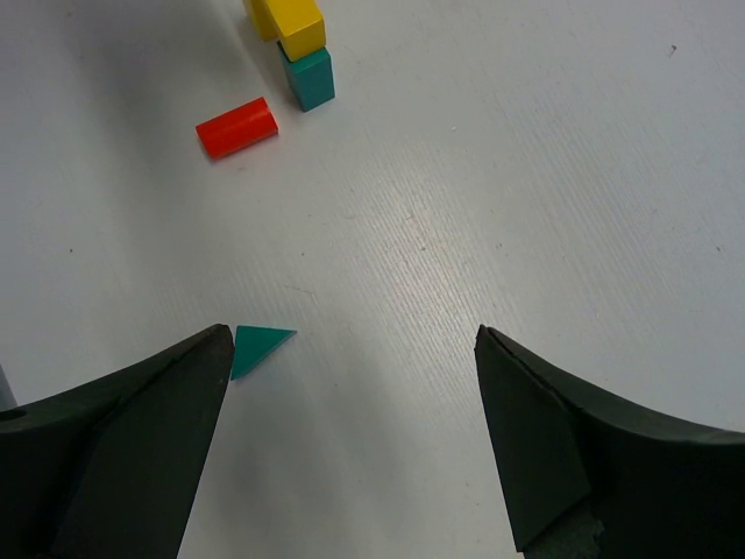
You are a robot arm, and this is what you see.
**Question:** How far do I shift left or right to line up with the teal triangle at pixel <259, 345>? (in centimeters) No need to be exact.
**Answer:** For the teal triangle at pixel <259, 345>: 7cm left.

**Question:** Distance from the jaw tips to the teal triangle at pixel <259, 345> along the approach axis? (in centimeters) No need to be exact.
**Answer:** Looks like 7cm.

